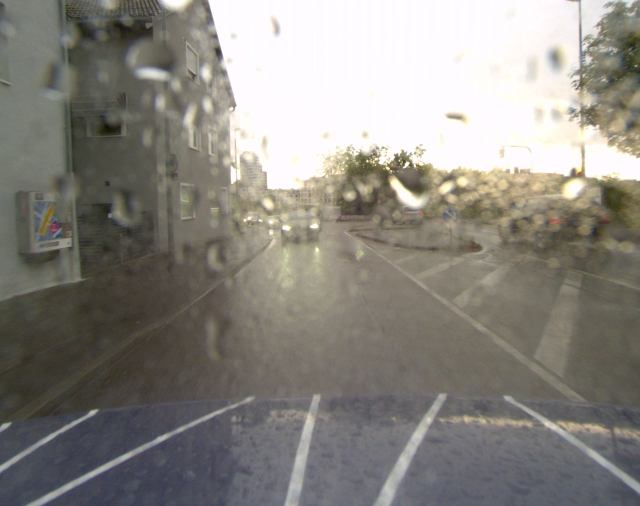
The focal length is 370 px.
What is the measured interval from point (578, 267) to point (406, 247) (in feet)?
17.0

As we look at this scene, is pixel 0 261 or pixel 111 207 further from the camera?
pixel 111 207

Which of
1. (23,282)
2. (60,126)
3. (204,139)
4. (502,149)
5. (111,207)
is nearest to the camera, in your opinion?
(23,282)

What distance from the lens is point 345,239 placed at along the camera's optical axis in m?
18.6

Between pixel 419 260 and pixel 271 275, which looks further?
pixel 419 260

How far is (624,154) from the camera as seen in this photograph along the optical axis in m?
12.2

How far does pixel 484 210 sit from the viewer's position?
163 feet

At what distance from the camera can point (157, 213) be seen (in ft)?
37.8

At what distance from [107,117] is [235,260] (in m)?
5.60

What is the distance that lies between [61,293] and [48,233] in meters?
1.26

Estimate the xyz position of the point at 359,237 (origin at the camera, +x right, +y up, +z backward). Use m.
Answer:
(2.01, 0.86, -19.19)

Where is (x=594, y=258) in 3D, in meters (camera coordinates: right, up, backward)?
(6.86, -0.10, -9.44)

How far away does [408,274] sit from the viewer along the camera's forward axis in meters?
8.73

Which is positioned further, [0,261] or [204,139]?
[204,139]

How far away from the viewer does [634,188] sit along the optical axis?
2114 centimetres

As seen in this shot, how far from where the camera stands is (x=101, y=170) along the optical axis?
11314 mm

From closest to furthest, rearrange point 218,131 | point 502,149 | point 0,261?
point 0,261 → point 218,131 → point 502,149

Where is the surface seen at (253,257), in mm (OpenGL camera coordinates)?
(-2168, -89, -12226)

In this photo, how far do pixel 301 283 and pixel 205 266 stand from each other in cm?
351

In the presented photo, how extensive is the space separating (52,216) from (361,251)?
29.9 feet

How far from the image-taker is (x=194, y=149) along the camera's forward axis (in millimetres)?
14782

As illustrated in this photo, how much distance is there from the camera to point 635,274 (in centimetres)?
772

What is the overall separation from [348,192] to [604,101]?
54188 mm
